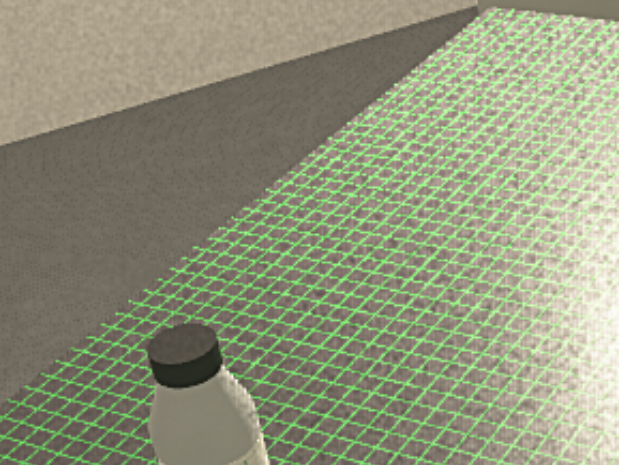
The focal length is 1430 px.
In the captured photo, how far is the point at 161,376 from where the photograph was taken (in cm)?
61.8

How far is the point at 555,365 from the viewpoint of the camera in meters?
0.78

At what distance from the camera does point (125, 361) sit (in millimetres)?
856

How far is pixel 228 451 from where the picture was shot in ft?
2.06

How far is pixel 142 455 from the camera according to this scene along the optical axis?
0.77m

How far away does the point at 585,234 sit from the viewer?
89.1cm

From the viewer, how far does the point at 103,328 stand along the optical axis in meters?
0.89
